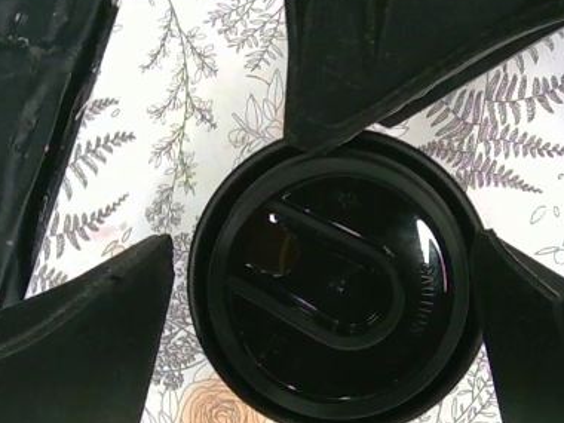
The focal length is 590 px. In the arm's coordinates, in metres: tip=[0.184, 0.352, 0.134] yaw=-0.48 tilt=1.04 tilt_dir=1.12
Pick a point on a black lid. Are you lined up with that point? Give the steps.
Black lid: pixel (331, 300)
Where the gripper would land if it went straight down: (323, 250)
Error right in the image ≈ 0.002 m
Error up in the image ≈ -0.014 m
Image right, in the arm's axes = (cos(yaw), sin(yaw)) = (cos(-0.48), sin(-0.48)) = (0.887, -0.462)
Image up, in the arm's axes = (-sin(yaw), cos(yaw)) = (0.462, 0.887)
Move = error right · image right + error up · image up = 0.002 · (0.887, -0.462) + (-0.014) · (0.462, 0.887) = (-0.005, -0.013) m
Goal = tip + move = (0.184, 0.352) + (-0.005, -0.013) = (0.179, 0.339) m
Distance to move = √((-0.005)² + (-0.013)²) = 0.014 m
Lined up (within 0.02 m)? 0.014 < 0.02, so yes
